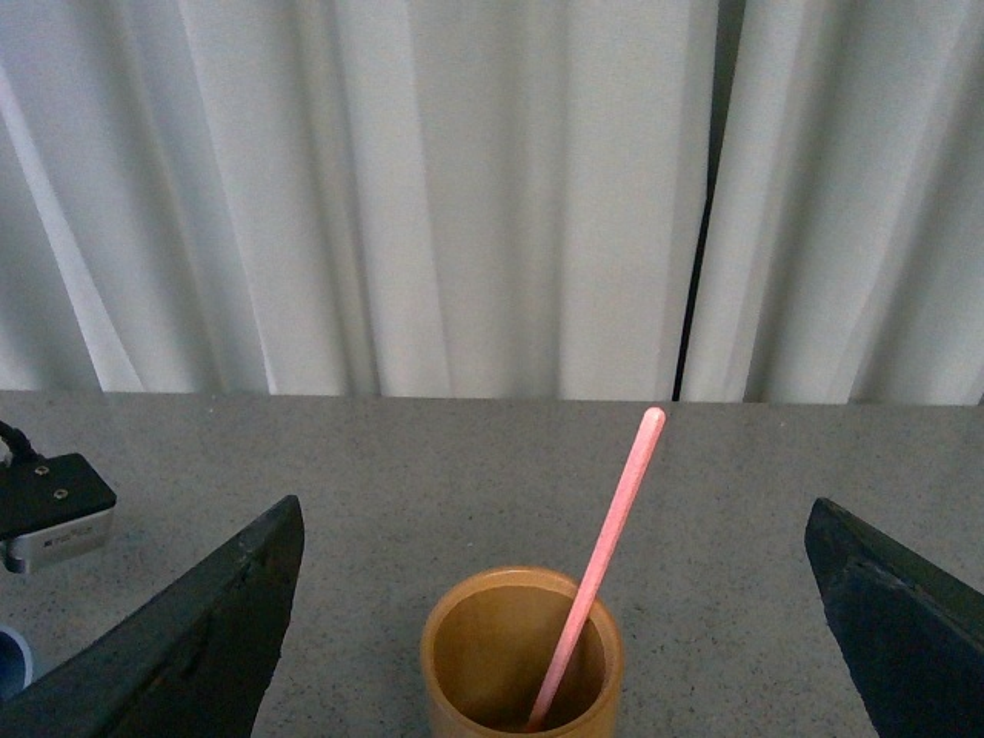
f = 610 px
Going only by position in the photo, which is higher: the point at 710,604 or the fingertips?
The fingertips are higher in the photo.
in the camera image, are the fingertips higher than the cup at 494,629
Yes.
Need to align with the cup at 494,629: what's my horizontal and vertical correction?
Correction is 7mm to the left and 182mm down.
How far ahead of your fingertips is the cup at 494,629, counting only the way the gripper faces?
Something like 117mm.
